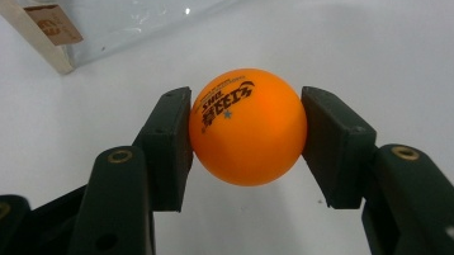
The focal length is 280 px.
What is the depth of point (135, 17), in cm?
20.4
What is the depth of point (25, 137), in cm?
19.1
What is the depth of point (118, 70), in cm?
19.6
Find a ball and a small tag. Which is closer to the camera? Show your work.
Ball: pixel (247, 122), depth ≈ 8.6 cm
Small tag: pixel (50, 18), depth ≈ 15.3 cm
Depths: 8.6 < 15.3
Closer: ball
